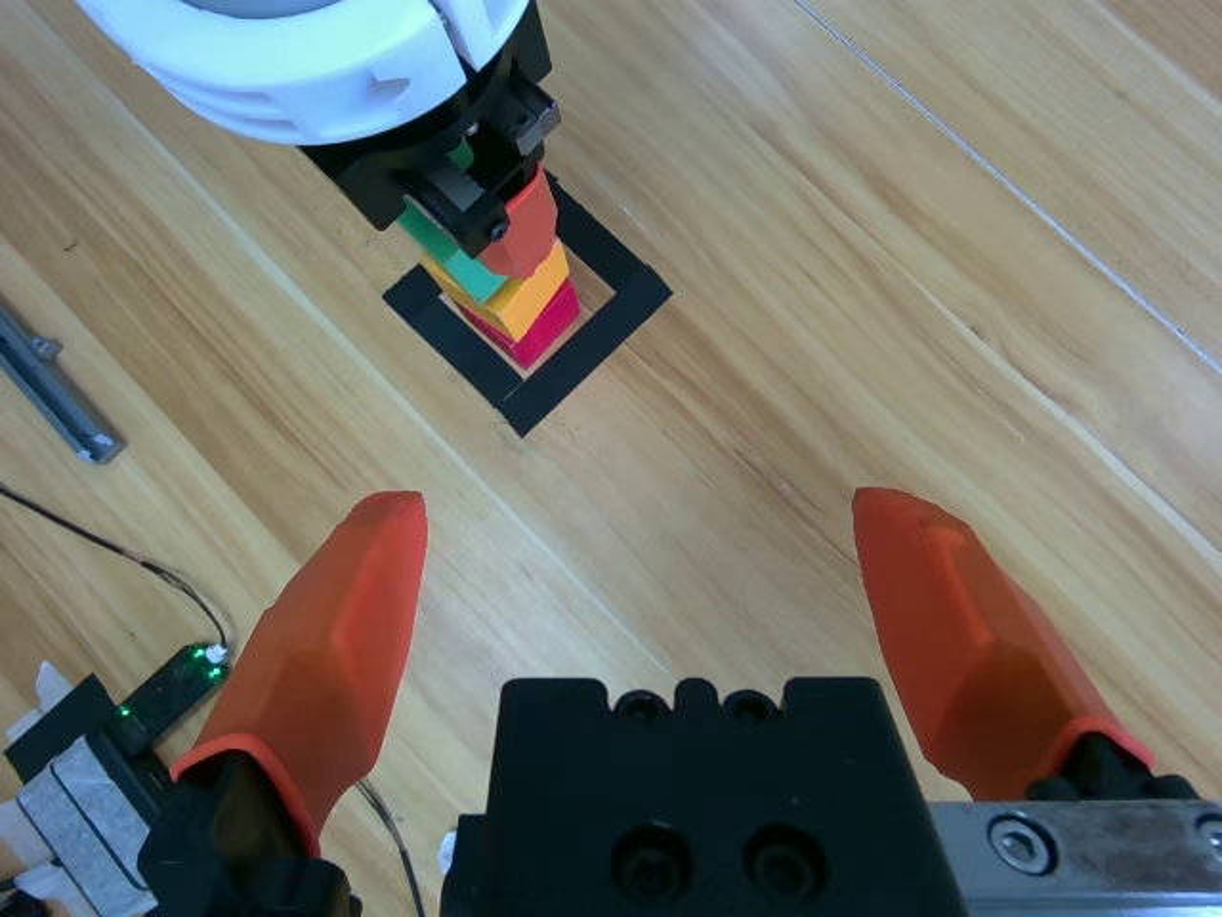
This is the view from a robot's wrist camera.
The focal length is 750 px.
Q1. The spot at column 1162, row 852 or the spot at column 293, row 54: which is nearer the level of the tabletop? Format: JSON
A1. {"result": "spot at column 293, row 54"}

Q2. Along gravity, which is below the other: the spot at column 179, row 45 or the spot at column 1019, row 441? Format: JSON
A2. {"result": "spot at column 1019, row 441"}

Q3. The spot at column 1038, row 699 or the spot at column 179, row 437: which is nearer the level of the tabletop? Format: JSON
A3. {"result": "spot at column 179, row 437"}

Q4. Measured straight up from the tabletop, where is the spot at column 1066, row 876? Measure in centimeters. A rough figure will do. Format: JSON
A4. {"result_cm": 28}

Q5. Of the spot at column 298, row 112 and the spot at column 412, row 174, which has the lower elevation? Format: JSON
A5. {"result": "spot at column 412, row 174"}

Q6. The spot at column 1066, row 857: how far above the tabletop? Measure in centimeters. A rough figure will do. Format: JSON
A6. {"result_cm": 28}

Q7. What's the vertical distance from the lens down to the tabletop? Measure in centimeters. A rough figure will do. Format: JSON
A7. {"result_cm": 36}

